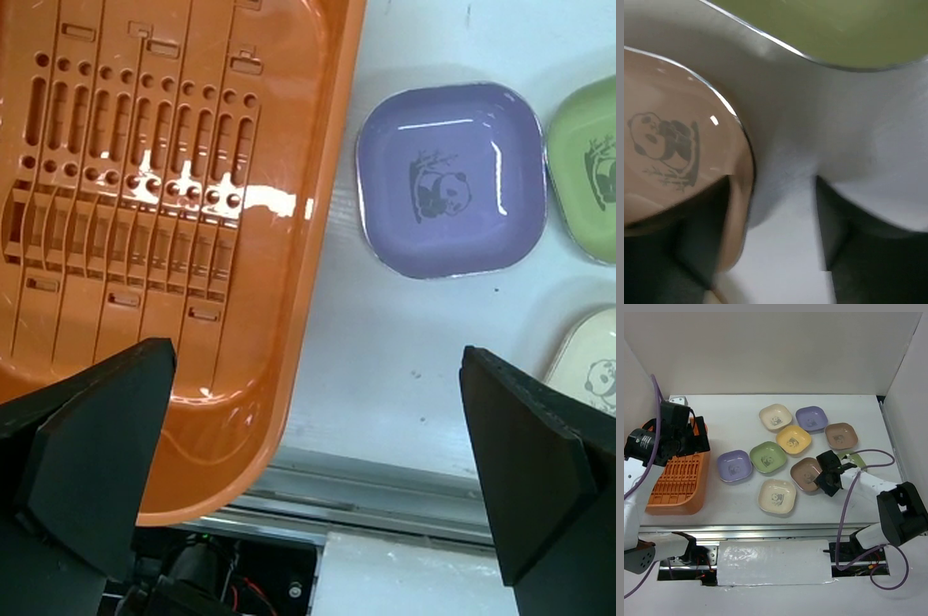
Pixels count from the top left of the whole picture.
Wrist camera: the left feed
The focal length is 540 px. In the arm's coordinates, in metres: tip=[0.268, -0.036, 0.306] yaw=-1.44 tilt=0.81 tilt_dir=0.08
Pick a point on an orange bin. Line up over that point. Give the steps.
Orange bin: at (308, 234)
Spot straight below the gripper: (310, 306)
Gap right in the picture ≈ -0.001 m
Gap up in the picture ≈ 0.037 m
Picture right, in the arm's axes = (cos(yaw), sin(yaw)) = (cos(-1.44), sin(-1.44)) = (0.130, -0.991)
Picture up, in the arm's axes = (-sin(yaw), cos(yaw)) = (0.991, 0.130)
Move = gap right * picture right + gap up * picture up = -0.001 * (0.130, -0.991) + 0.037 * (0.991, 0.130) = (0.037, 0.006) m
Target = tip + move = (0.268, -0.036) + (0.037, 0.006) = (0.305, -0.030) m
Length of the move = sqrt(0.037^2 + 0.006^2) = 0.037 m
Already lined up (within 0.02 m)? 0.037 >= 0.02, so no
